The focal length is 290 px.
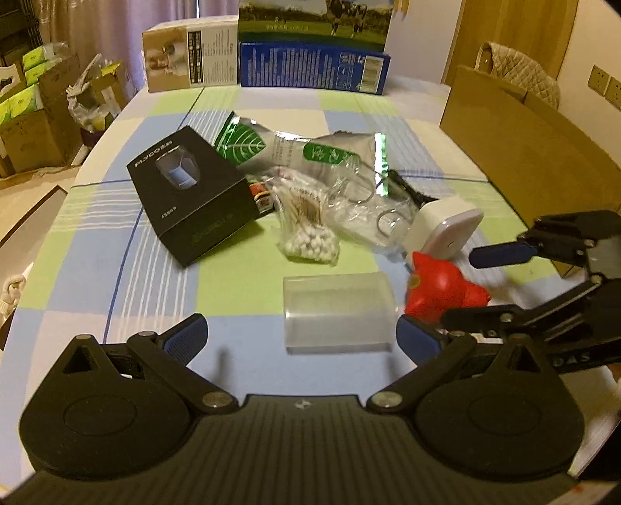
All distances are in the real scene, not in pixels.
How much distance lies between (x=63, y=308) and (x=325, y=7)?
0.554 metres

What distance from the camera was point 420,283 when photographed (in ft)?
0.625

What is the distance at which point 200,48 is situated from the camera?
1.338 ft

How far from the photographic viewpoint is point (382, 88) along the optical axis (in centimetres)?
49.8

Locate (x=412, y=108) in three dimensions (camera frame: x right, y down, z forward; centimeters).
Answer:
(21.1, -26.5, 48.8)

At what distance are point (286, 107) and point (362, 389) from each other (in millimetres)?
414

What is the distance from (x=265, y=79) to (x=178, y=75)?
0.167 metres

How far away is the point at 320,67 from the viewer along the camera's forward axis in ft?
1.510

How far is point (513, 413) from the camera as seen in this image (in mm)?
44

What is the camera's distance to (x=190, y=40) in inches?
15.44

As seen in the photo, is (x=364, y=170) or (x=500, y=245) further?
(x=364, y=170)

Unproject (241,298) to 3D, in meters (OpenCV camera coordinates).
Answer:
(-0.046, 0.039, 0.208)

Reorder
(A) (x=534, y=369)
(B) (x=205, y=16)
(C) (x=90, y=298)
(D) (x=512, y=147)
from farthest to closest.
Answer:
(B) (x=205, y=16)
(D) (x=512, y=147)
(C) (x=90, y=298)
(A) (x=534, y=369)

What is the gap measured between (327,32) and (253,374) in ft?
1.716

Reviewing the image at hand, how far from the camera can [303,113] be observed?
0.416 meters

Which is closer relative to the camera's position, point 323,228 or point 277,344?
point 277,344

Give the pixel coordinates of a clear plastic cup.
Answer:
[338,311]

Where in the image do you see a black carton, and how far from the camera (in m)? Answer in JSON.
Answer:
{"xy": [189, 194], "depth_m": 0.204}

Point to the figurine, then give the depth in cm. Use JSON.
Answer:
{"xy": [438, 288], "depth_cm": 18.4}

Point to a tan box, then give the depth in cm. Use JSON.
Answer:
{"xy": [189, 58], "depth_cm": 41.9}

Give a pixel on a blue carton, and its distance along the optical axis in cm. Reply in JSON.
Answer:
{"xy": [314, 66], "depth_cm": 45.8}

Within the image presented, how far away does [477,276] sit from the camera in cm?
23.9

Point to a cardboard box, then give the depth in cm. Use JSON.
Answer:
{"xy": [524, 148], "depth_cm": 27.4}
